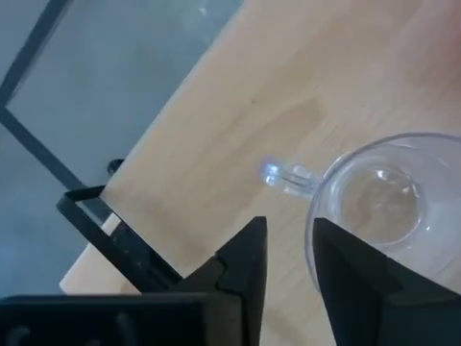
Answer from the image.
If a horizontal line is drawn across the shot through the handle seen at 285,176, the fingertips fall below it.
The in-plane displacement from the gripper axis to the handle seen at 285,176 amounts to 0.7 centimetres right and 2.3 centimetres down.
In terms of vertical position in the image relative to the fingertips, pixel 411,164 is further up.
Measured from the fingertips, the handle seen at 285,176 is 12.1 centimetres away.
